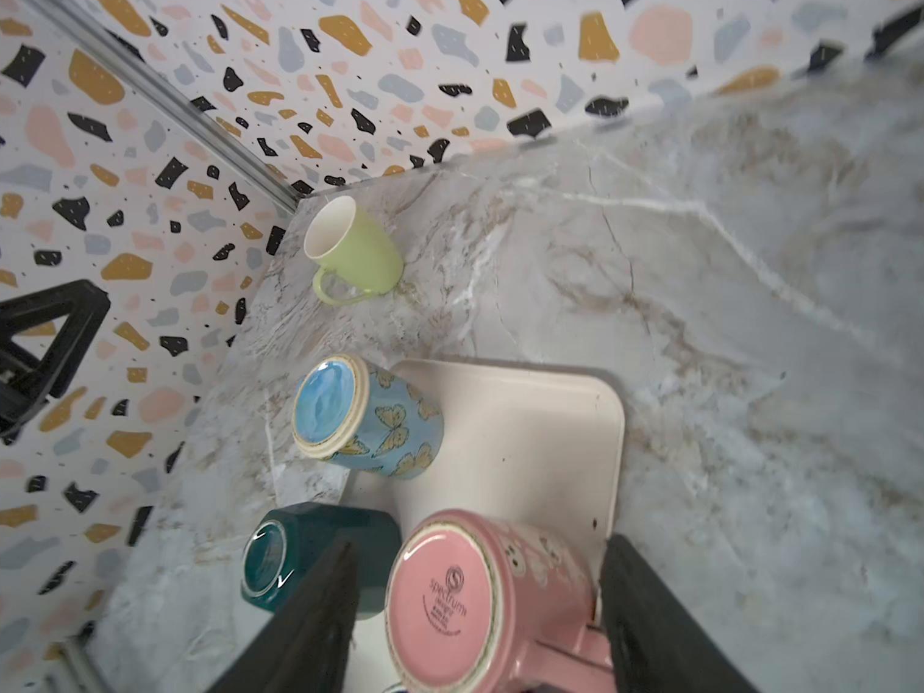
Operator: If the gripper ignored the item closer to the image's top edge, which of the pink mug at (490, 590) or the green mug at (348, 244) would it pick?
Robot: the pink mug
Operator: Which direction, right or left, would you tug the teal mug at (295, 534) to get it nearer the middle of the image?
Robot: right
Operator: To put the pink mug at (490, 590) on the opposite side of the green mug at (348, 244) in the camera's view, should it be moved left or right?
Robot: left
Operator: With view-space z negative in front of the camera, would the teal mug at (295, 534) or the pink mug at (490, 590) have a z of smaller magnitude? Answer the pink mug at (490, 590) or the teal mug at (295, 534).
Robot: the pink mug
